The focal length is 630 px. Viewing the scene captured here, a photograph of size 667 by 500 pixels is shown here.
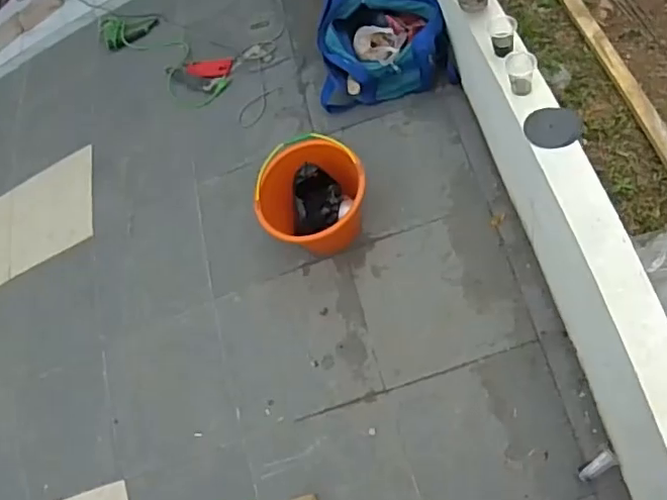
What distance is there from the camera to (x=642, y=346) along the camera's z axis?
3.199 feet

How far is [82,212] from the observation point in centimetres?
198.2

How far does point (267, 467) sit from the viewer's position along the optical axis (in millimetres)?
1491

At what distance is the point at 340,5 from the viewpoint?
5.853 ft

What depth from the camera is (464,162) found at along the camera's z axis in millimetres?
1686

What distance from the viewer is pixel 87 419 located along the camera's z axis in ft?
5.576

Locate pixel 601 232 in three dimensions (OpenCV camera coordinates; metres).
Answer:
(0.498, -0.042, 1.098)

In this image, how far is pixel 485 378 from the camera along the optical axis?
1.458 meters

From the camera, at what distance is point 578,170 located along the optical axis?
1163mm

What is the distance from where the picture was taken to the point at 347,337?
159.0cm

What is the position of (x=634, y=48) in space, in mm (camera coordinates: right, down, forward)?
(844, -628, 1623)
